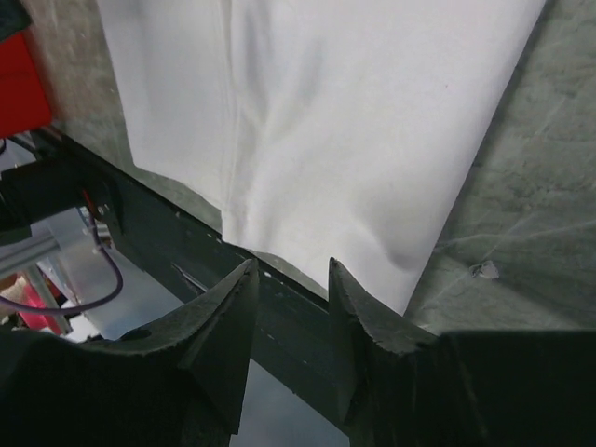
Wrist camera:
In camera coordinates, point <379, 125> has a depth of 0.150 meters.
Point <281, 159> appears at a camera distance of 0.198 meters.
The distance between the lens and point <53, 197> is 0.394 meters.
A string stretched from point <379, 125> to point <79, 298> would measure 0.891 meters.
The distance from the camera to point <79, 298> is 0.823 meters.
